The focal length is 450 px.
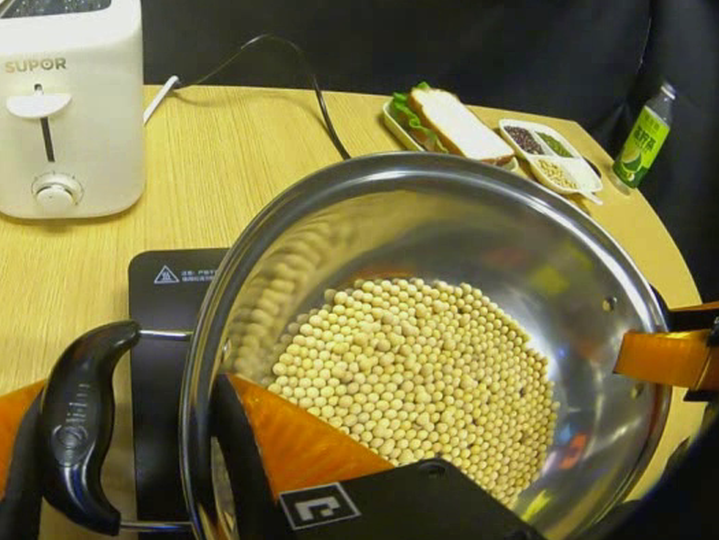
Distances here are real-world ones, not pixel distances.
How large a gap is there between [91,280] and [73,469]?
0.180 metres

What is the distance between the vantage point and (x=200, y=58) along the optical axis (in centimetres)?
45.2

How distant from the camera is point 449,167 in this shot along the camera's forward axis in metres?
0.218

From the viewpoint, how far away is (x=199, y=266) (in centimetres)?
21.5

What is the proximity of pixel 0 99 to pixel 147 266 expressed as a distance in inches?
5.25

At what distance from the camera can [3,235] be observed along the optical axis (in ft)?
0.712

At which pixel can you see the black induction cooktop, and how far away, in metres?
[160, 291], 0.198 metres

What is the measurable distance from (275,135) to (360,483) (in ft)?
1.270

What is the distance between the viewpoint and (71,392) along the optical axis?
10.0 cm

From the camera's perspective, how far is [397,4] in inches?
20.45

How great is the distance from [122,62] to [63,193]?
0.102 meters

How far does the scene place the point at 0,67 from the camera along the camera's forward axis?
0.139 metres

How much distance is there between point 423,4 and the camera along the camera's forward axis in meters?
0.538

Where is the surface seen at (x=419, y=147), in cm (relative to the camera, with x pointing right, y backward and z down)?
(7.2, -45.7, -14.1)

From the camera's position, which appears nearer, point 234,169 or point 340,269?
point 340,269

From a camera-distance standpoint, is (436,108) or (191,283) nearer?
(191,283)

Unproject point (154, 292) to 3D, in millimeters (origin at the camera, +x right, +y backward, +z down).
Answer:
(-98, -196, 14)

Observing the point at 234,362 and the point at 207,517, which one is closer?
the point at 207,517
